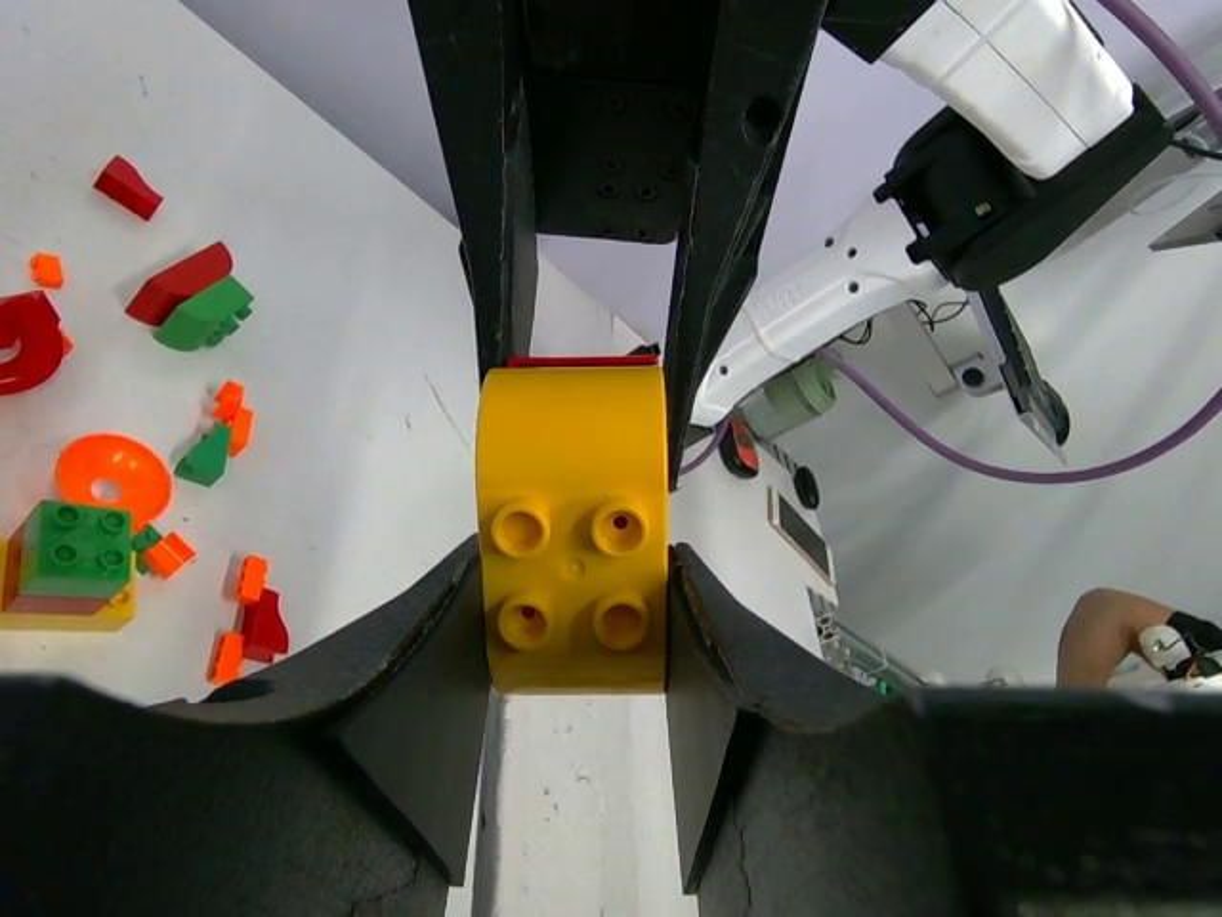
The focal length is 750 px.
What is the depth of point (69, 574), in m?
0.277
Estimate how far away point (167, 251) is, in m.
0.450
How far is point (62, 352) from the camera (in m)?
0.346
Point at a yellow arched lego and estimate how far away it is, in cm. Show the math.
Location: (573, 526)
Edge pixels: (480, 527), (667, 524)
Apparent span = sqrt((667 - 480)^2 + (527 - 524)^2) = 187 px
Real span: about 3.1 cm
Depth = focal length * real span / apparent span = 750 * 3.1 / 187 = 12.4 cm
